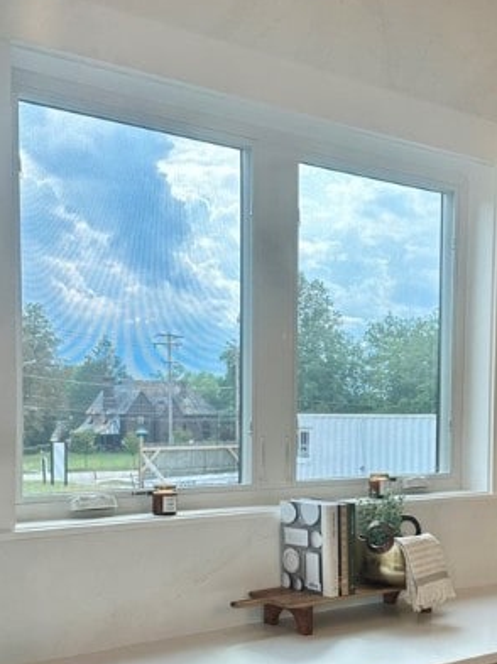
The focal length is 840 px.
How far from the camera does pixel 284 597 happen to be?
213 centimetres

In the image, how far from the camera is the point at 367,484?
8.63 ft

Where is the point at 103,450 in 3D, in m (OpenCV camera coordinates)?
(-0.37, 0.31, 2.17)

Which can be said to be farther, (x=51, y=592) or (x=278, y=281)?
(x=278, y=281)

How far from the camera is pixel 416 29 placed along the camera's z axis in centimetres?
264

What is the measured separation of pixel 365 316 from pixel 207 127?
0.78m

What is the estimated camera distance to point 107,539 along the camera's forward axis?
1.98m

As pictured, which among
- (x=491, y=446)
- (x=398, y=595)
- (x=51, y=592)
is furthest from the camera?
(x=491, y=446)

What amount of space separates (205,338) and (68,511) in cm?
62

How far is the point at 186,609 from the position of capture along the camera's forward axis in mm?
2084

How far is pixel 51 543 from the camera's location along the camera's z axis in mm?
1892

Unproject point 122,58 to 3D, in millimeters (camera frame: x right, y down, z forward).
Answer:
(-298, -644, 2125)

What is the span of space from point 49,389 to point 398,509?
1021 mm

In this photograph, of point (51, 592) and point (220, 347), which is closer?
point (51, 592)

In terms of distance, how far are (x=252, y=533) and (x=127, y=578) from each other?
0.38m

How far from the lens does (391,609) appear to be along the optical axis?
235cm

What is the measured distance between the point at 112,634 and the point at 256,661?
359 millimetres

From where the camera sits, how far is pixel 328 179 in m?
2.69

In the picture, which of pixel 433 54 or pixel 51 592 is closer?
pixel 51 592

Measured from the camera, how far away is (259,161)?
252 cm

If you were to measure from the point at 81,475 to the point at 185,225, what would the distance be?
74 cm

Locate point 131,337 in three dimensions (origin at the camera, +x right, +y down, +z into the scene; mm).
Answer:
(-309, 18, 2254)

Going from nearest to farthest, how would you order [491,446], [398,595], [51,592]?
[51,592] → [398,595] → [491,446]
